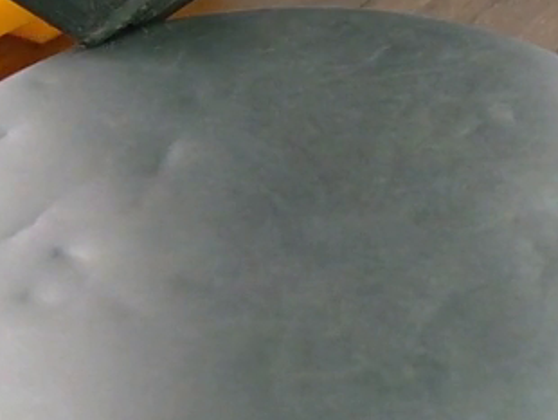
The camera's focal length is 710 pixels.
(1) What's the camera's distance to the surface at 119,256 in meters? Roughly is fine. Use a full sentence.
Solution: Measured from the camera, the surface at 119,256 is 0.06 meters away.
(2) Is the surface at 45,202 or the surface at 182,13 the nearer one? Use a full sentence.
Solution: Measured from the camera, the closer of the surface at 45,202 and the surface at 182,13 is the surface at 45,202.
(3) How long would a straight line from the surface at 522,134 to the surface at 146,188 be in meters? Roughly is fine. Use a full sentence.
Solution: The Euclidean distance from the surface at 522,134 to the surface at 146,188 measures 0.04 meters.
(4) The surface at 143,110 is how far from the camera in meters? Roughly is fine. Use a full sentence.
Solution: Relative to the camera, the surface at 143,110 sits at a depth of 0.08 meters.
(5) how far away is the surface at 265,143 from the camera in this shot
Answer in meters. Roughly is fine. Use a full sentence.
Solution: The surface at 265,143 appears at a camera distance of 0.07 meters.
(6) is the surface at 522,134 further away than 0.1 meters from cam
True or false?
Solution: false
